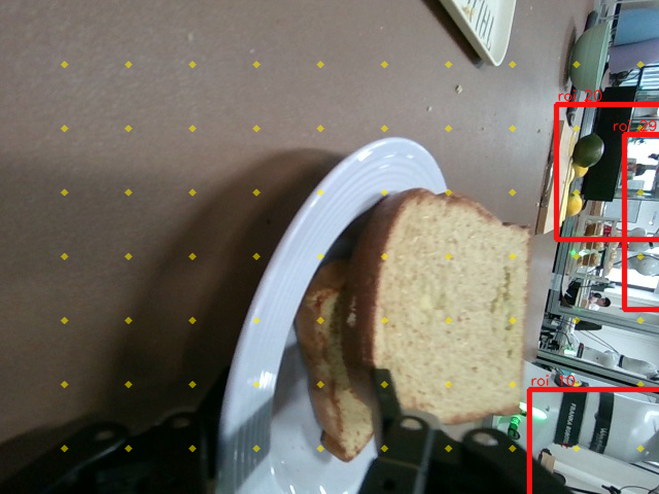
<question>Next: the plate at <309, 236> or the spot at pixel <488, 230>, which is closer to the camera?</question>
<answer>plate at <309, 236></answer>
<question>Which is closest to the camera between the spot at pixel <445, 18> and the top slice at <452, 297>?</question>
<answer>top slice at <452, 297></answer>
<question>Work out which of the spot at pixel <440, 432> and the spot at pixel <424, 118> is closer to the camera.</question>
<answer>spot at pixel <440, 432></answer>
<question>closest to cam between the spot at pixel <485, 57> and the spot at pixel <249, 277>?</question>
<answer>spot at pixel <249, 277></answer>
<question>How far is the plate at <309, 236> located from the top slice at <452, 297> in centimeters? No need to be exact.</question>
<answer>9</answer>
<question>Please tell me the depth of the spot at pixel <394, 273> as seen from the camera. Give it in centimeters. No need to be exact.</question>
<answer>16</answer>
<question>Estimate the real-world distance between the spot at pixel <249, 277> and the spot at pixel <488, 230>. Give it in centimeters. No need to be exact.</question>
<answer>13</answer>
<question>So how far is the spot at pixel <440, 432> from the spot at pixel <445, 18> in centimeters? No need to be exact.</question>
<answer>28</answer>
